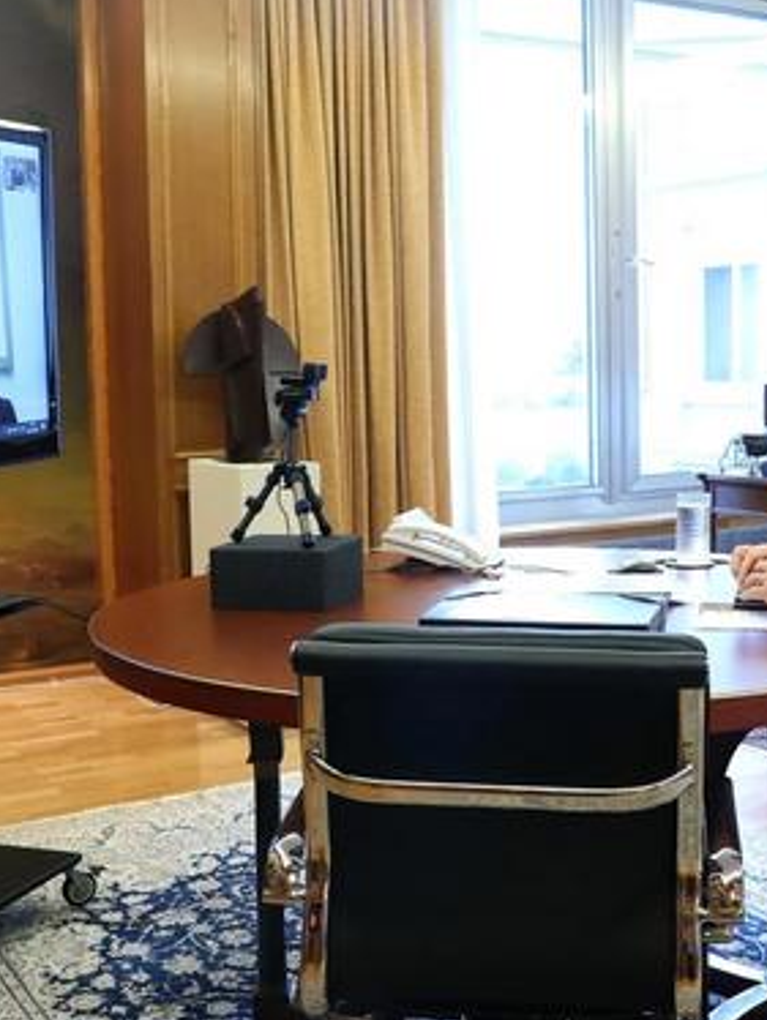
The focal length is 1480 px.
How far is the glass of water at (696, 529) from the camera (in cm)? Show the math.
Edge pixels: (694, 490), (693, 568)
Actual size parallel to the image plane ≈ 13.7 cm
Size in the image = √((694 − 693)² + (568 − 490)²) = 78 px
Depth = focal length × actual size / size in the image = 1480 × 13.7 / 78 = 259.9 cm
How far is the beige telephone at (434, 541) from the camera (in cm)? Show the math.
Edge pixels: (389, 522), (498, 570)
Actual size parallel to the image plane ≈ 20.5 cm
Size in the image = √((498 − 389)² + (570 − 522)²) = 119 px
Depth = focal length × actual size / size in the image = 1480 × 20.5 / 119 = 255.0 cm
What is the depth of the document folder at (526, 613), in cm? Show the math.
Edge pixels: (429, 607), (665, 612)
Actual size parallel to the image plane ≈ 31.8 cm
Size in the image = √((665 − 429)² + (612 − 607)²) = 236 px
Depth = focal length × actual size / size in the image = 1480 × 31.8 / 236 = 199.4 cm
